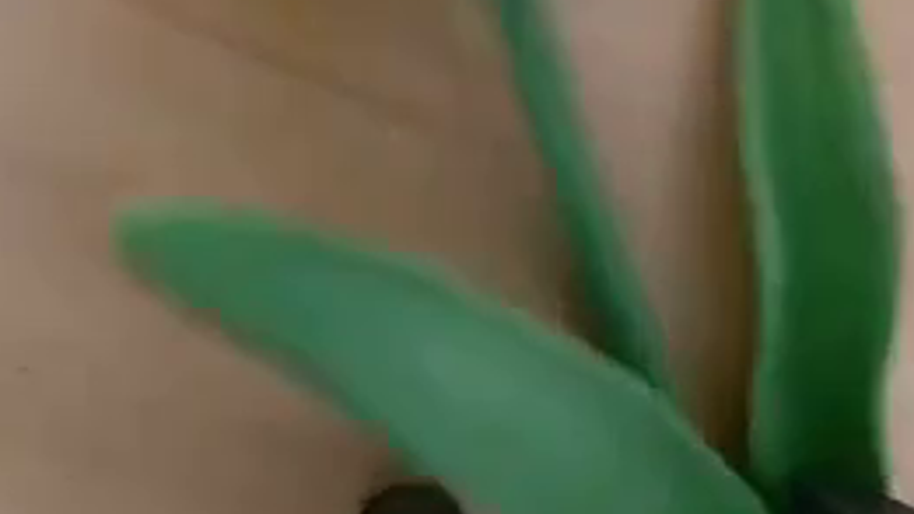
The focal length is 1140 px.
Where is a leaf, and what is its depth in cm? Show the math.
Position in the image: (544, 431)
Edge pixels: (469, 502), (584, 348)
Apparent span = √((584 − 469)² + (502 − 348)²) = 192 px
Real span ≈ 1.5 cm
Depth = focal length × real span ÷ apparent span = 1140 × 1.5 ÷ 192 = 8.9 cm
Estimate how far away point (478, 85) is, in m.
0.08
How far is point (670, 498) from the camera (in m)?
0.09
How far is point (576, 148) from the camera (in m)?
0.08
